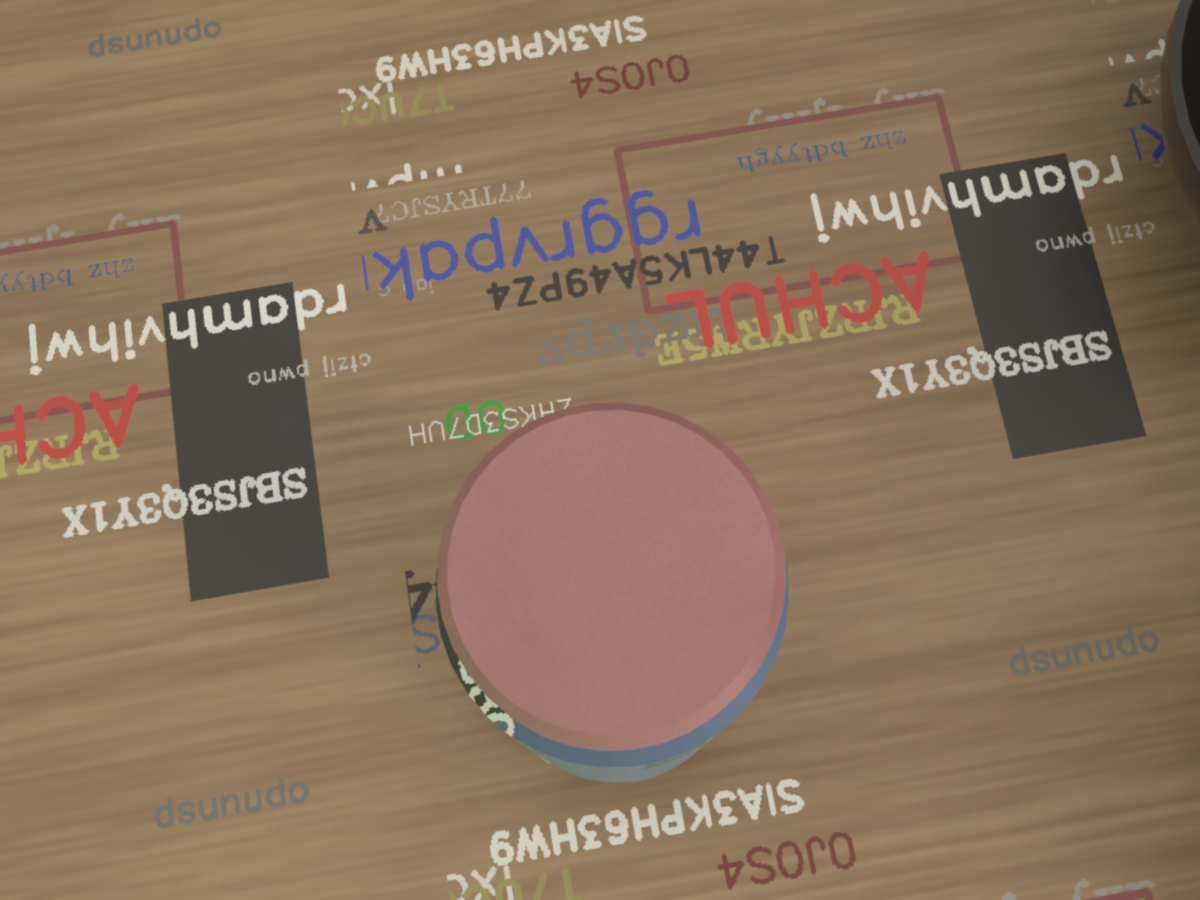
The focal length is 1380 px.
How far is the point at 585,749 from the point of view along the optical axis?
0.244 m

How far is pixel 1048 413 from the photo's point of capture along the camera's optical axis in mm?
398

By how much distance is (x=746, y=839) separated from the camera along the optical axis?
1.212 ft

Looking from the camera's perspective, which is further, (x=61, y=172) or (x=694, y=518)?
(x=61, y=172)

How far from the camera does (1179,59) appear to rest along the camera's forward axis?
36.8cm

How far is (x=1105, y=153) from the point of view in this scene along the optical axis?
41.9 centimetres

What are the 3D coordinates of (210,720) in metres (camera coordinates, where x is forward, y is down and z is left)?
(0.380, 0.075, 0.107)

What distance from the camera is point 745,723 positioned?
1.238ft

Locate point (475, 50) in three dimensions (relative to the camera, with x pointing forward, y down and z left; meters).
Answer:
(0.432, -0.125, 0.039)

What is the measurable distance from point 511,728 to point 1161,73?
0.866 ft

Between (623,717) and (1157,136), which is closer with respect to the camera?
(623,717)

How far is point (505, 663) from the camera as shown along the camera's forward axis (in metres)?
0.231

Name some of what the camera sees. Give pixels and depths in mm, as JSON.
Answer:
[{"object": "jar", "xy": [612, 588], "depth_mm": 234}]

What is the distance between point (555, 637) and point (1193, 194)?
23.8cm

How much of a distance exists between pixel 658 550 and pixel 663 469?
0.014 meters

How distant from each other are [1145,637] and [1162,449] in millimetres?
55

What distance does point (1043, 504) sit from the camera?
39.2 centimetres
